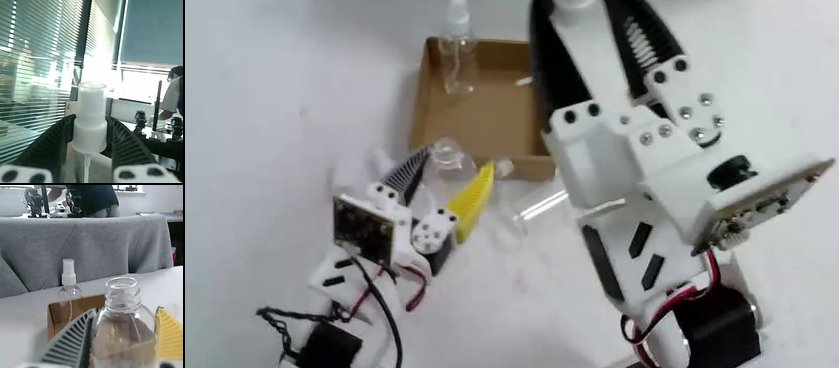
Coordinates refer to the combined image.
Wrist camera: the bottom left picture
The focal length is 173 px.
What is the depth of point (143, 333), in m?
0.099
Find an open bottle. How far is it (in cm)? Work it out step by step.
Pixel: (123, 315)
Endpoints: (96, 322), (154, 322)
Size in the image = 154 - 96 = 58 px
Real size ~ 3.5 cm
Depth = focal length * real size / size in the image = 173 * 3.5 / 58 = 10.4 cm
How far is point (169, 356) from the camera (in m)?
0.077
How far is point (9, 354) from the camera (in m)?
0.281
